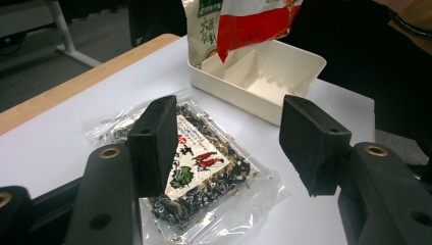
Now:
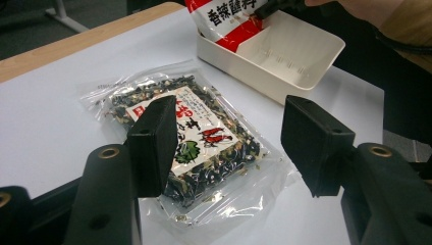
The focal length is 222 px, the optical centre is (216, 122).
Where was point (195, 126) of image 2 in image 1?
[188, 152]
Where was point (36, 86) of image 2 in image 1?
[47, 126]
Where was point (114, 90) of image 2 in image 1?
[116, 124]
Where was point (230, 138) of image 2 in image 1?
[222, 161]
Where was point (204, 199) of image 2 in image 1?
[198, 220]
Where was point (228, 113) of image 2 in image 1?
[220, 137]
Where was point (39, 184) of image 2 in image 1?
hidden
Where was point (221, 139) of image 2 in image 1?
[213, 162]
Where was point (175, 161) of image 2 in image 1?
[171, 187]
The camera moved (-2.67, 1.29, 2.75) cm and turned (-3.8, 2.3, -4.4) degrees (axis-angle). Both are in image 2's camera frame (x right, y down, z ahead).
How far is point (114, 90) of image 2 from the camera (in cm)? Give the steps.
In image 1: (116, 124)
Lens distortion: small
Corrected for the turn = (116, 124) rotated by (3.8, -2.3, 4.4) degrees = (106, 101)
Shift in y = 101 - 90 = 11 px
Pixels from centre = 101 - 122 = -21 px
Depth = (focal length · move down - pixels from centre · move ahead) / shift = (222 · 1.29 - (-21) · 2.75) / 11 = (286.38 - (-57.75)) / 11 = 344.13 / 11 = 31.3 cm
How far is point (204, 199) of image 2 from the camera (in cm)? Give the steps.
In image 1: (198, 220)
Lens distortion: small
Corrected for the turn = (198, 220) rotated by (3.8, -2.3, 4.4) degrees = (183, 201)
Shift in x = 183 - 204 = -21 px
Pixels from centre = 183 - 216 = -33 px
Depth = (focal length · move right - pixels from centre · move ahead) / shift = (222 · (-2.67) - (-33) · 2.75) / (-21) = (-592.74 - (-90.75)) / (-21) = -501.99 / (-21) = 23.9 cm
